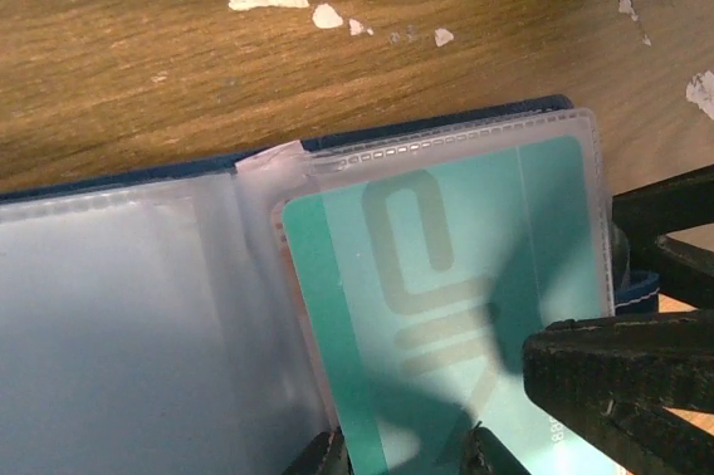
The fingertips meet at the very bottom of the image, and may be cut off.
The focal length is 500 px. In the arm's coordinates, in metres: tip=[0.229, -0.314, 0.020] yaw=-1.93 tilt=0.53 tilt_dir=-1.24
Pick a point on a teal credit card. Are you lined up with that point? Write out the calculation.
Teal credit card: at (431, 269)
Going straight down, the gripper lands at: (404, 460)
Gap right in the picture ≈ 0.003 m
Gap up in the picture ≈ 0.037 m
Picture right, in the arm's axes = (cos(yaw), sin(yaw)) = (cos(-1.93), sin(-1.93)) = (-0.352, -0.936)
Picture up, in the arm's axes = (-sin(yaw), cos(yaw)) = (0.936, -0.352)
Move = gap right * picture right + gap up * picture up = 0.003 * (-0.352, -0.936) + 0.037 * (0.936, -0.352) = (0.034, -0.016) m
New position = tip + move = (0.229, -0.314) + (0.034, -0.016) = (0.263, -0.330) m
Distance to move = sqrt(0.034^2 + (-0.016)^2) = 0.038 m
Lined up (within 0.02 m)? 0.038 >= 0.02, so no
